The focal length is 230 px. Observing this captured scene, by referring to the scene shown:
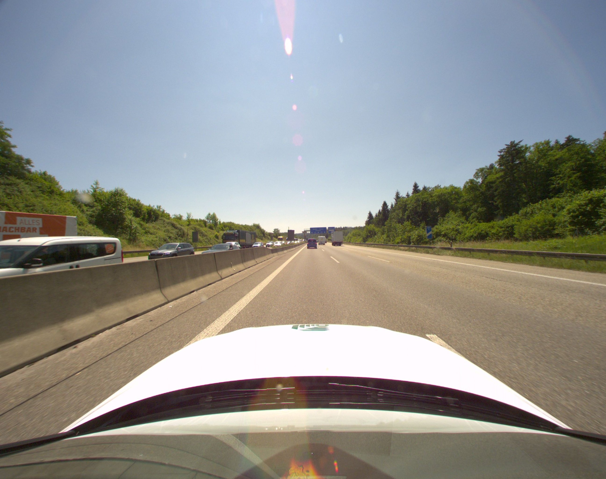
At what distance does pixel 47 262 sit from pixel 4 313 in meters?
4.25

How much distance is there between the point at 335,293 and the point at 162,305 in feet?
14.5

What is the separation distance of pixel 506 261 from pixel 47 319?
1973cm

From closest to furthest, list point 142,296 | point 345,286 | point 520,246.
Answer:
point 142,296
point 345,286
point 520,246

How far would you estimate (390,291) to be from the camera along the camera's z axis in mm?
6691

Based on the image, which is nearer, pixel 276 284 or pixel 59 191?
pixel 276 284

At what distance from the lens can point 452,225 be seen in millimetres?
42554

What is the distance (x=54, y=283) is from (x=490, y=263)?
18.6 metres

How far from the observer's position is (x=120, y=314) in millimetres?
4458

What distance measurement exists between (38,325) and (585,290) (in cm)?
1218

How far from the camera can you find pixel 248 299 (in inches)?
235

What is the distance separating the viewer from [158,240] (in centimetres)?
3718

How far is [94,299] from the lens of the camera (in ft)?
13.4

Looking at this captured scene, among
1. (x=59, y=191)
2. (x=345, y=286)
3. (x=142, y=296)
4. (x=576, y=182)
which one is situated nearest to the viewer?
(x=142, y=296)

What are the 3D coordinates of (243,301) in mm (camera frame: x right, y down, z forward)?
(-1635, 1607, 5845)

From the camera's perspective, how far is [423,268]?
12066 mm

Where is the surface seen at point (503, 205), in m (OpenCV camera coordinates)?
(49.11, -8.02, 56.74)

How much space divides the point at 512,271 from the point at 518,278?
2661mm

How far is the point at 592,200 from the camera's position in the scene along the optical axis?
836 inches

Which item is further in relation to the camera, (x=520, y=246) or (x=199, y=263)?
(x=520, y=246)

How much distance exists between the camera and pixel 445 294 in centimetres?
625

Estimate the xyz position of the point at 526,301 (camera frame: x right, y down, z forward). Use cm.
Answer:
(529, 150, 547)

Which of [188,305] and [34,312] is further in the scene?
[188,305]
